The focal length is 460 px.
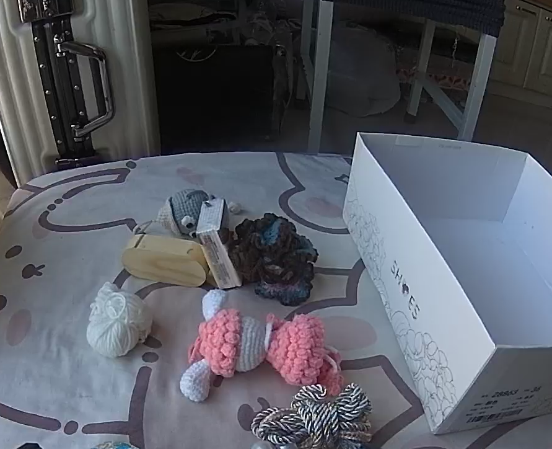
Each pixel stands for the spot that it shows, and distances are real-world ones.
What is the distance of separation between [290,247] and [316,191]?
203 mm

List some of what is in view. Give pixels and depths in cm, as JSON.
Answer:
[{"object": "dark crochet flower", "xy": [276, 257], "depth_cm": 43.1}, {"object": "white suitcase", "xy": [65, 62], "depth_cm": 56.5}, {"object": "pink crochet doll", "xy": [251, 347], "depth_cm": 35.7}, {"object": "empty white shoe box", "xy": [511, 285], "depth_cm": 51.8}, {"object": "wooden block", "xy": [164, 257], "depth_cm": 44.3}, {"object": "white yarn ball", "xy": [118, 322], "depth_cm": 36.8}]

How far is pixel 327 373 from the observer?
0.366m

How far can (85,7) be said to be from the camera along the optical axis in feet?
1.740

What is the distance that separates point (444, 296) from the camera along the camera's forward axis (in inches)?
13.42

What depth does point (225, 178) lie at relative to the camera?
24.63 inches

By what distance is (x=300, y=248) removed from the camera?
44.6 centimetres

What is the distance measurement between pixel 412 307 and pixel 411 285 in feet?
0.064

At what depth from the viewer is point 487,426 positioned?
0.355 meters

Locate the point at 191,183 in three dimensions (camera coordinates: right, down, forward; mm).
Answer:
(-111, -57, 611)

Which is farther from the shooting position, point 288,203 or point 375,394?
point 288,203

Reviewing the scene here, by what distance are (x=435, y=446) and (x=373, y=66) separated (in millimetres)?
1119

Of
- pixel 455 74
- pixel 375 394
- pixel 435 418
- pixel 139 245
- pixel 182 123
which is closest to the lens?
pixel 435 418

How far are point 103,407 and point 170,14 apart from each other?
1.075 meters

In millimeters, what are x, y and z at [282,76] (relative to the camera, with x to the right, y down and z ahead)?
(25, -341, 1024)

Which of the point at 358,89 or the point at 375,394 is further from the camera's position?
the point at 358,89

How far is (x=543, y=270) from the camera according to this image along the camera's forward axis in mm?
539

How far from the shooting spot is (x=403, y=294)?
1.348ft
